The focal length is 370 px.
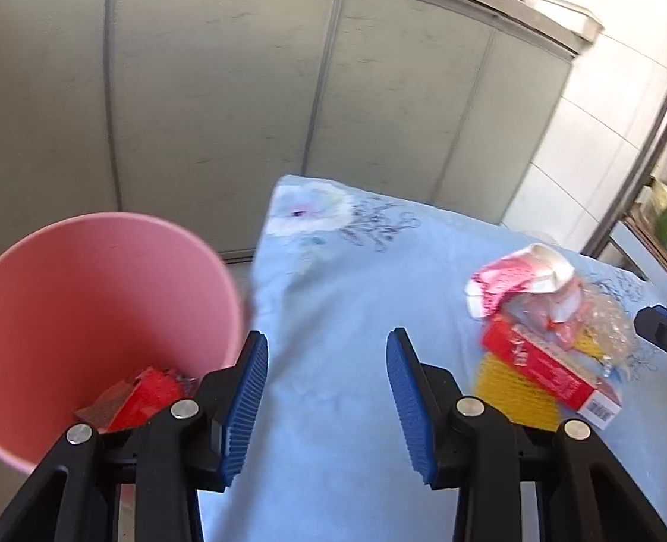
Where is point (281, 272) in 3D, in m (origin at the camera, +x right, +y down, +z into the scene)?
(-0.039, 0.001, 0.275)

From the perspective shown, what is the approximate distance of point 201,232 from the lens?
2.591 feet

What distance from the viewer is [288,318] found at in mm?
244

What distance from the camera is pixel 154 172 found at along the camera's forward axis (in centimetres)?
63.9

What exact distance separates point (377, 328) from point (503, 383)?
0.102 meters

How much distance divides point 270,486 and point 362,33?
0.707 metres

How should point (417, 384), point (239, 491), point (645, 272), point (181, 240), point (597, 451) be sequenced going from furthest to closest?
point (645, 272) → point (181, 240) → point (239, 491) → point (417, 384) → point (597, 451)

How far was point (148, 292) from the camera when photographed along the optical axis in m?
0.317

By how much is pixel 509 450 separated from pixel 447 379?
1.21 inches

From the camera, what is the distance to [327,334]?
251 millimetres

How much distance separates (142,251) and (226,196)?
1.584ft

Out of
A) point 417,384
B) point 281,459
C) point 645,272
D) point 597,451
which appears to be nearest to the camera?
point 597,451

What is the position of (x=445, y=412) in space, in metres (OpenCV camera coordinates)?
(0.027, 0.034, 0.081)

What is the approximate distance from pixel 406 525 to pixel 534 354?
0.492 feet

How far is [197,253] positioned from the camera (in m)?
0.272

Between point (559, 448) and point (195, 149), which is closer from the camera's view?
point (559, 448)

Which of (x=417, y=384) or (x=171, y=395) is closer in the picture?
(x=417, y=384)

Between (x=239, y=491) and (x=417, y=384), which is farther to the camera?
(x=239, y=491)

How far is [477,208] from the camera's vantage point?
1123 millimetres

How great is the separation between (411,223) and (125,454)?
12.51 inches

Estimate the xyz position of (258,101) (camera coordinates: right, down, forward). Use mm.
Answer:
(-139, -314, 622)

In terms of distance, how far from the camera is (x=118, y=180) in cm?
61.6

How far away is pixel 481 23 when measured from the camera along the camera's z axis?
63.6 centimetres
